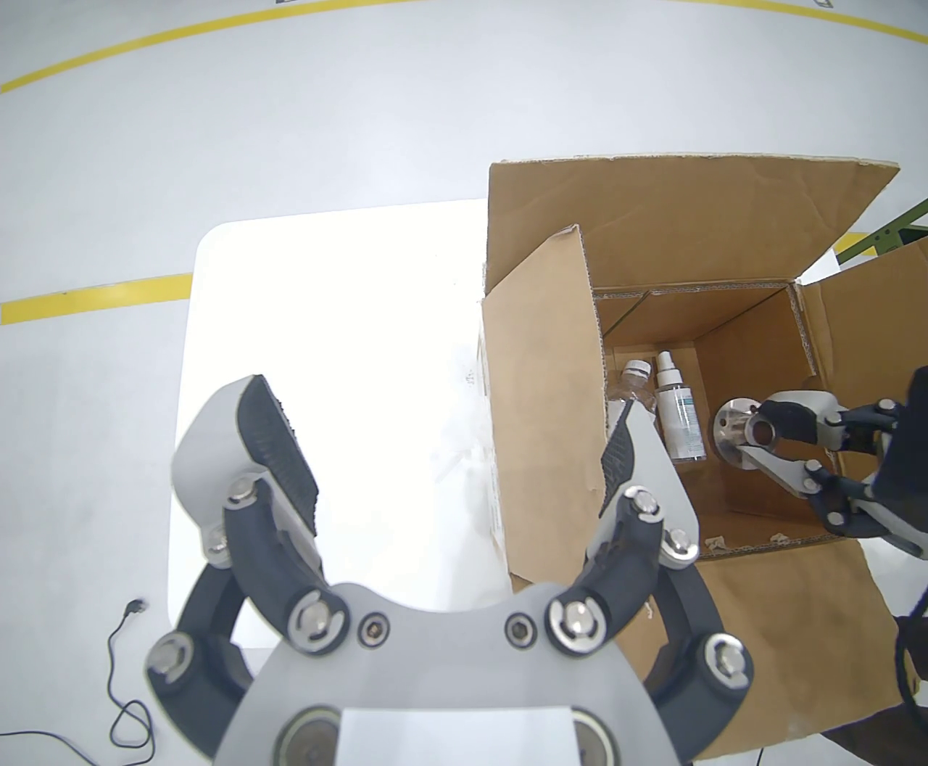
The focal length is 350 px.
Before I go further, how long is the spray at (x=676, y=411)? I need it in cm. 13.5 centimetres
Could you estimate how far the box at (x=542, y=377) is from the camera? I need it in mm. 232 millimetres
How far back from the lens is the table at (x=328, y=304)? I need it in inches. 19.2 inches
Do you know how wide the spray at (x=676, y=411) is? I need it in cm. 4.1 centimetres
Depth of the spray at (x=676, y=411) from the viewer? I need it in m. 0.410 metres
